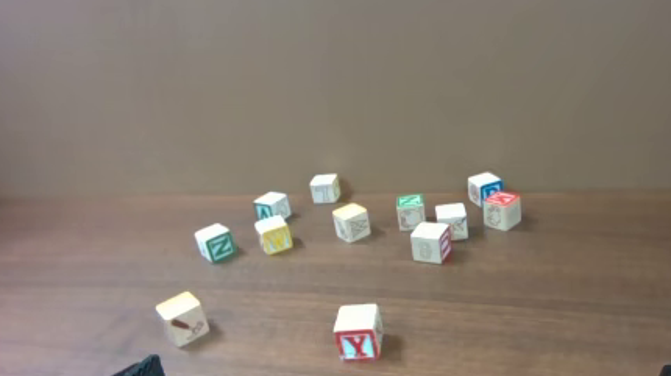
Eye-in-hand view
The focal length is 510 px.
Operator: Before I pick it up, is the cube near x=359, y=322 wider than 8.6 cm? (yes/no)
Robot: No
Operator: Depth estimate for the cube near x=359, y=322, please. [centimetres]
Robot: 38.0 cm
